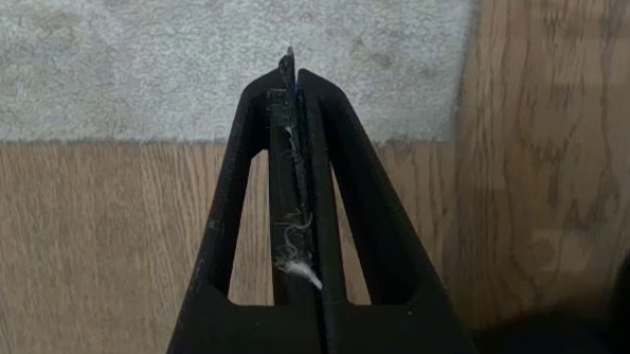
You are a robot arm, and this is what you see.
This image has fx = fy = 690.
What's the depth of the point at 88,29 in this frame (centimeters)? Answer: That's 45.7 cm.
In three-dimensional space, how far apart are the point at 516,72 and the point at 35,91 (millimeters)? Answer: Estimated: 347 mm.
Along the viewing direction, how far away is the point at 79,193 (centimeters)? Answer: The depth is 52.7 cm.
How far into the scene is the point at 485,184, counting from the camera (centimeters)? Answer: The camera is 55.4 cm from the point at 485,184.
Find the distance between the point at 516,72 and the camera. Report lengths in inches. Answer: 20.1 in.
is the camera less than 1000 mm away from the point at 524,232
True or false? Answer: True.
